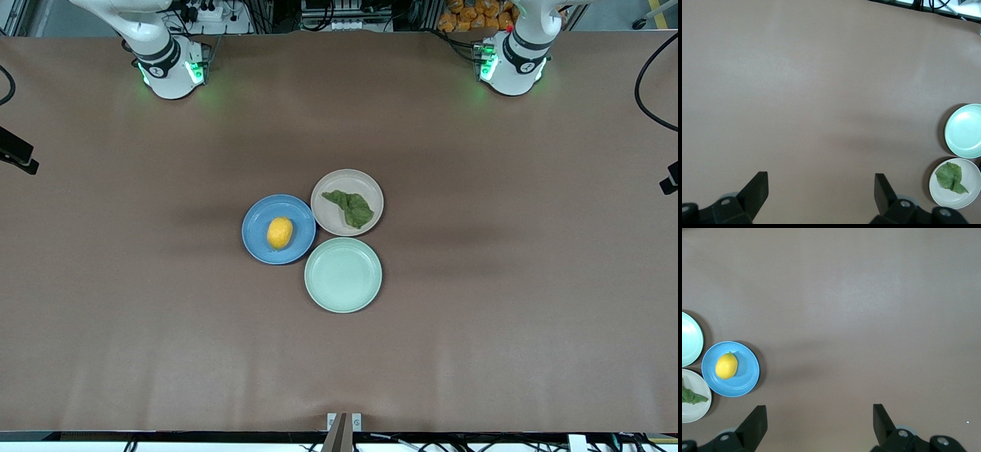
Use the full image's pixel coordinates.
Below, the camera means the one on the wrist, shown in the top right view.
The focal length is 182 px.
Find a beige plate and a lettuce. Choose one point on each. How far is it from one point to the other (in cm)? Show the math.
Beige plate: at (967, 195), depth ~ 68.3 cm
Lettuce: at (952, 176), depth ~ 66.6 cm
Offset across the image ~ 10.3 cm
Depth offset = 68.3 - 66.6 = 1.7 cm
Distance = sqrt(offset across the image**2 + depth offset**2) = sqrt(10.3**2 + 1.7**2) = 10.4 cm
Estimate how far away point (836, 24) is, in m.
0.61
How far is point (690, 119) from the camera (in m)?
0.61
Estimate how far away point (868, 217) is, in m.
0.69
